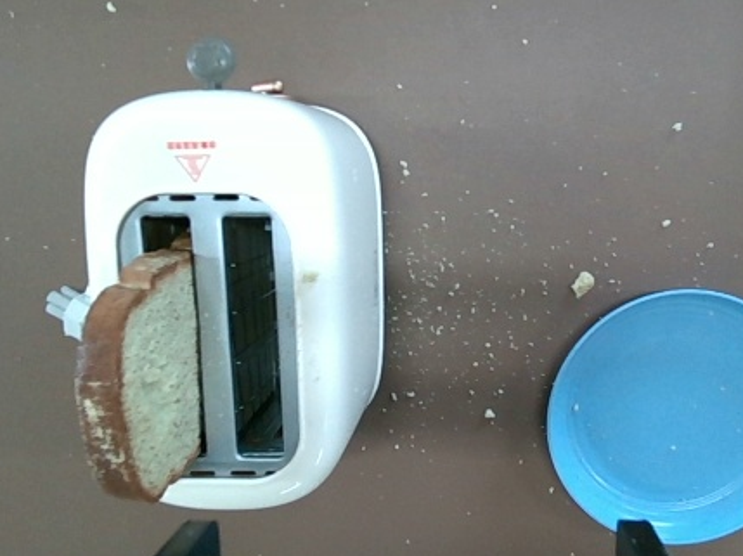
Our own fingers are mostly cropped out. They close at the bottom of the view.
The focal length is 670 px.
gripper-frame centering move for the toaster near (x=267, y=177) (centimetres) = left 8.6, up 9.8
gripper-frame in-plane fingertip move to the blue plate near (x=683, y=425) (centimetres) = right 17.9, down 7.9
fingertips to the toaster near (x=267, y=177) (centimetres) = 21.7
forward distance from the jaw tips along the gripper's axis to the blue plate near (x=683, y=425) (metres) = 0.345
